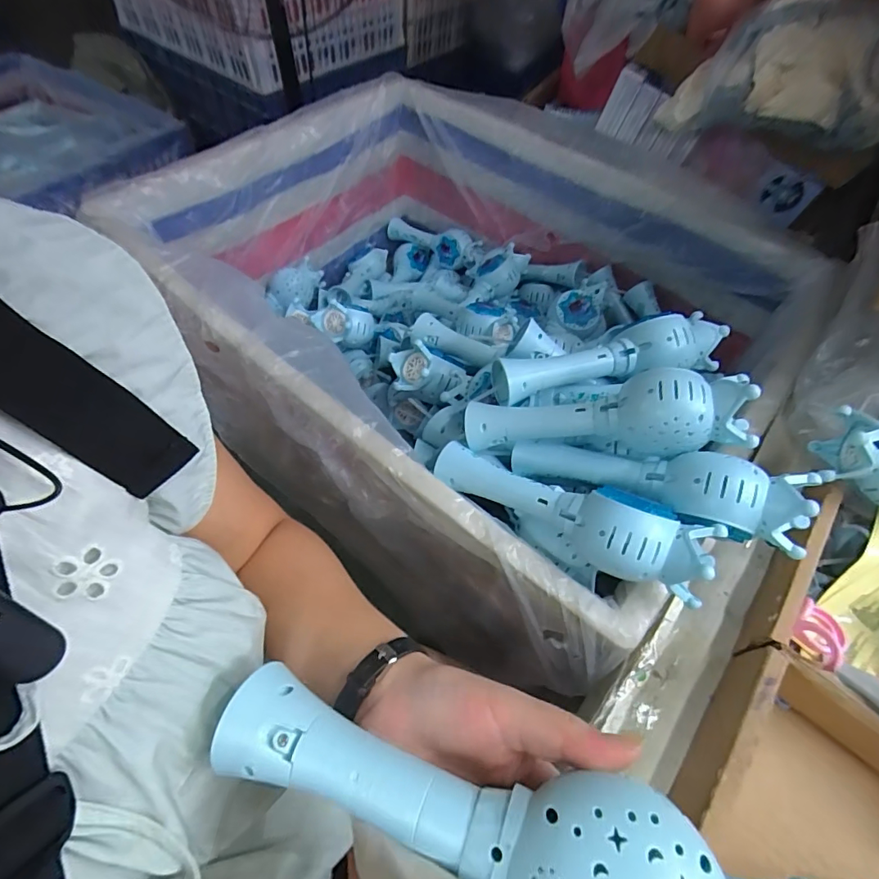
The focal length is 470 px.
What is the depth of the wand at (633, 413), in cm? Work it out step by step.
Endpoints: (464, 420), (746, 422)
Actual span ~ 24.7 cm
Span in pixels = sqrt((746 - 464)**2 + (422 - 420)**2) = 282 px
Distance = focal length * actual span / span in pixels = 470 * 24.7 / 282 = 41.2 cm
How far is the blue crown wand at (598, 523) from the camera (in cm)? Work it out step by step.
Endpoints: (433, 472), (715, 569)
Actual span ~ 25.2 cm
Span in pixels = sqrt((715 - 433)**2 + (569 - 472)**2) = 298 px
Distance = focal length * actual span / span in pixels = 470 * 25.2 / 298 = 39.7 cm
